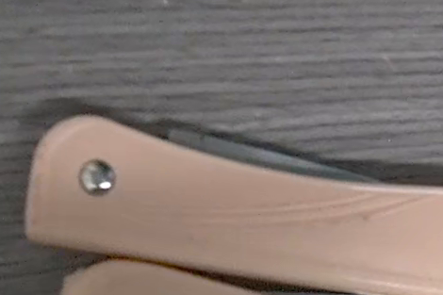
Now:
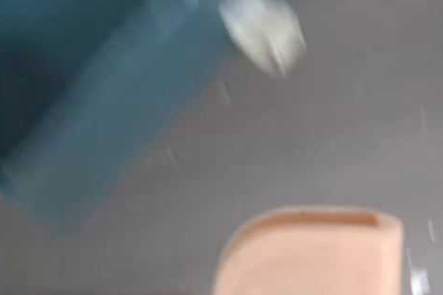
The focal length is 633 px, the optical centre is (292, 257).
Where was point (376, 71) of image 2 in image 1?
out of view
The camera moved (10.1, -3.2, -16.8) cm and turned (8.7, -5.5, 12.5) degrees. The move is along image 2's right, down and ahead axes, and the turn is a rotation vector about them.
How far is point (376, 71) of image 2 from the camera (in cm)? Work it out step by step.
Match in image 1: out of view, so can't triangulate
Depth ≈ 33.6 cm
